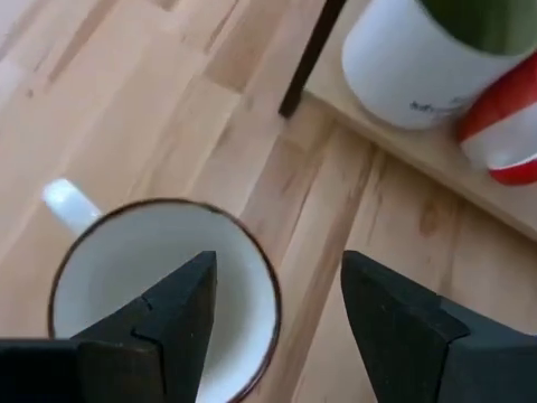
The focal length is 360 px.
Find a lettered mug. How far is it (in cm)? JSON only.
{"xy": [431, 49], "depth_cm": 20.6}
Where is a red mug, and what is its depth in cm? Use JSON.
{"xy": [533, 124], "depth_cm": 21.5}
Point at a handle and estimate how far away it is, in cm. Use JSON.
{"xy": [73, 207], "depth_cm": 16.5}
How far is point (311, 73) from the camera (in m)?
0.264
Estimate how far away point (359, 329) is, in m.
0.093
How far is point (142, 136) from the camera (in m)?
0.288
